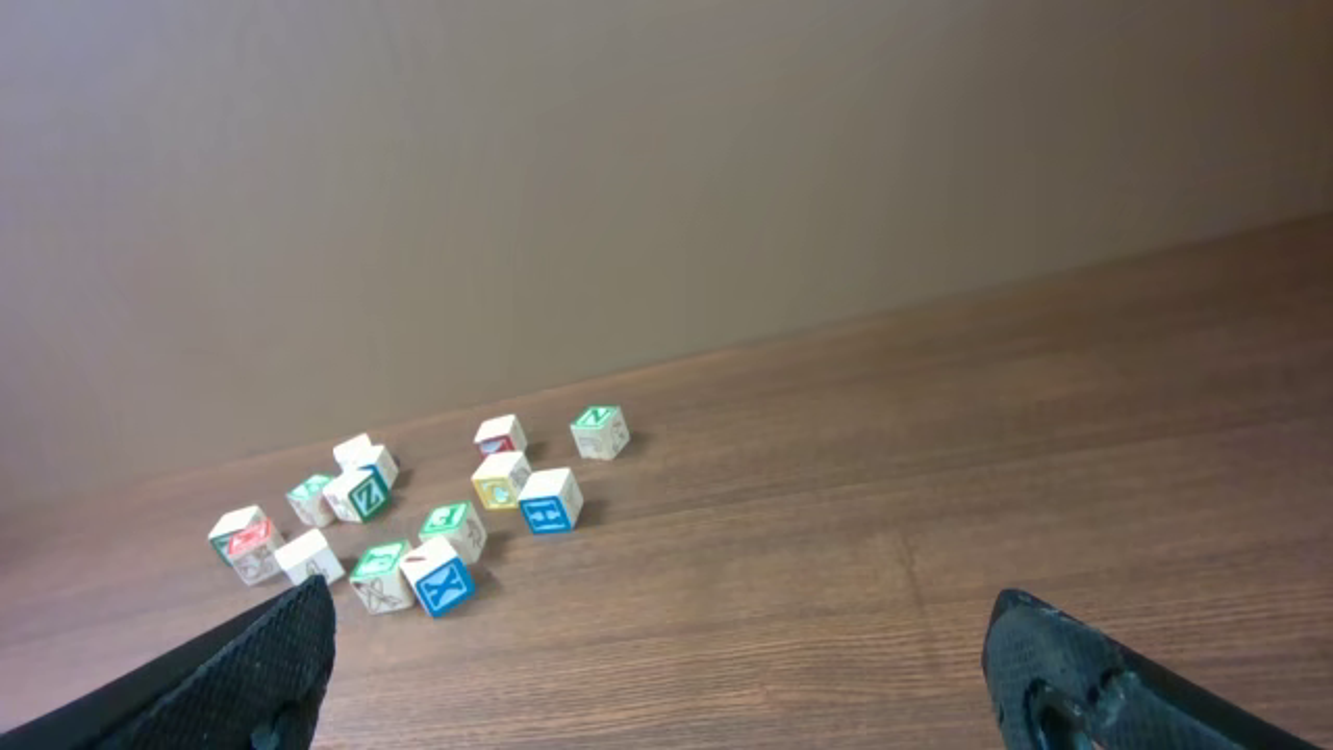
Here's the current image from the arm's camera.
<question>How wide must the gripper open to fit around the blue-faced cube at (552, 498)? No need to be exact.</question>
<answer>Just about 4 cm.</answer>
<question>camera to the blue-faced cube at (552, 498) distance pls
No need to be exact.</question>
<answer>Close to 44 cm.</answer>
